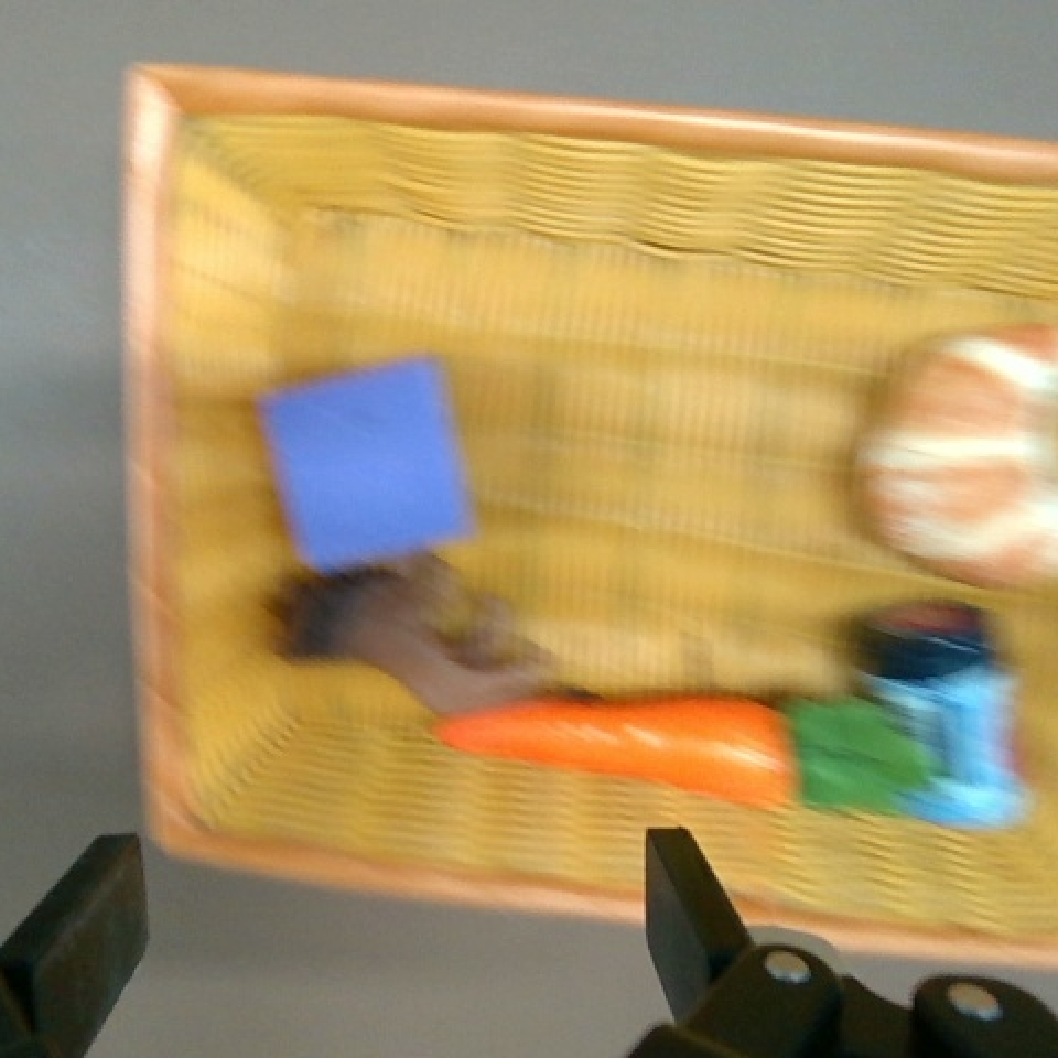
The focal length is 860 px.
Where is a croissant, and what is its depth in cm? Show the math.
Pixel: (984, 457)
Endpoints: (974, 334), (987, 585)
Size in the image = √((987 − 974)² + (585 − 334)²) = 251 px
Real size ≈ 9.4 cm
Depth = focal length × real size / size in the image = 860 × 9.4 / 251 = 32.2 cm
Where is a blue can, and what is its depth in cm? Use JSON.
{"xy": [944, 706], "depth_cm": 32.3}
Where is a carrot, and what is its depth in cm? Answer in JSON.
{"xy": [627, 739], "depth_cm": 35.7}
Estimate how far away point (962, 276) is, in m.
0.320
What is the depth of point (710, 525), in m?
0.360
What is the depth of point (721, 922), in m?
0.116
